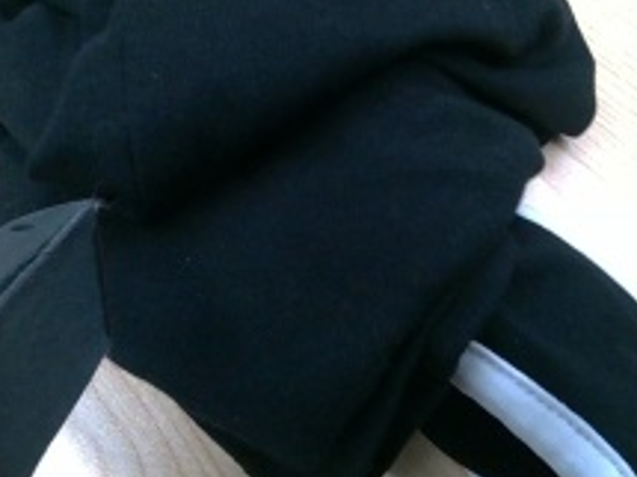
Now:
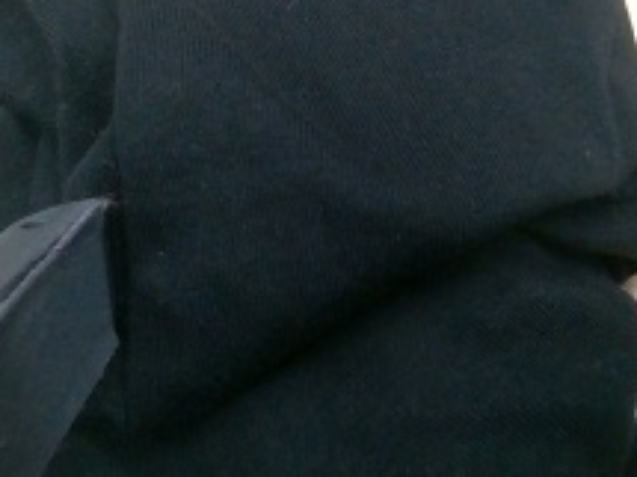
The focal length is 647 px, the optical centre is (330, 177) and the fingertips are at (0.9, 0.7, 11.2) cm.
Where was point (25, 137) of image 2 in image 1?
[55, 22]
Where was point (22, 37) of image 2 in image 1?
out of view
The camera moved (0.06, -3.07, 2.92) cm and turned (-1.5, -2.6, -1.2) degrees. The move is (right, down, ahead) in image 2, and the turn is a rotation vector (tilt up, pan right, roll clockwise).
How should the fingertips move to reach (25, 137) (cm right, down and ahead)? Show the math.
Match in image 1: (55, 22)
Lens distortion: small
Corrected for the turn = (55, 22) rotated by (1.5, 2.6, 1.2) degrees = (91, 2)
Disparity in y = 2 - 137 = -135 px
Pixels from centre = 2 - 177 = -175 px
Depth = (focal length × move down - pixels from centre × move ahead) / disparity = (647 × (-3.07) - (-175) × 2.92) / (-135) = (-1986.29 - (-511)) / (-135) = -1475.29 / (-135) = 10.9 cm
Right of the camera = (x - centre x) × depth / focal length = (25 - 330) × 10.9 / 647 = -5.1 cm
Down from the camera = (y - centre y) × depth / focal length = (137 - 177) × 10.9 / 647 = -0.7 cm
Offset = (right, down, depth) - fingertips = (-5.1, -0.7, 10.9) - (0.9, 0.7, 11.2) = (-6.0, -1.4, -0.3) cm
Between the fingers? no
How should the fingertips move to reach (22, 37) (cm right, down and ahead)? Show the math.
Match in image 1: out of view, so can't triangulate
Depth ≈ 10.5 cm
Right of the camera = (x - centre x) × depth / focal length = (22 - 330) × 10.5 / 647 = -5.0 cm
Down from the camera = (y - centre y) × depth / focal length = (37 - 177) × 10.5 / 647 = -2.3 cm
Offset = (right, down, depth) - fingertips = (-5.0, -2.3, 10.5) - (0.9, 0.7, 11.2) = (-5.9, -3.0, -0.7) cm
Between the fingers? no
